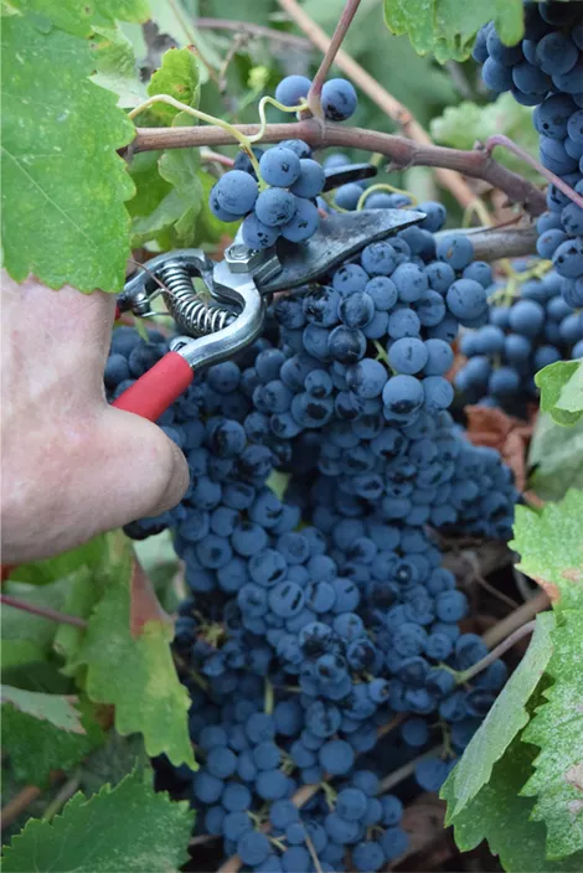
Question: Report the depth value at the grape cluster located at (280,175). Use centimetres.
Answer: 46.6 centimetres.

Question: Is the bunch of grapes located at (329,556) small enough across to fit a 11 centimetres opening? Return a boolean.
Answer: False

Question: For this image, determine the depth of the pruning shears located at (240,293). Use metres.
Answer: 0.489 metres.

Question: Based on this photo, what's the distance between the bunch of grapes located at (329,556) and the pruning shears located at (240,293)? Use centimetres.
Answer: 13.2 centimetres.

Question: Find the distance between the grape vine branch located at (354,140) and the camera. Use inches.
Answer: 19.8 inches.

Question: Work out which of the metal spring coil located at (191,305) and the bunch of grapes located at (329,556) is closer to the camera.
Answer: The metal spring coil.

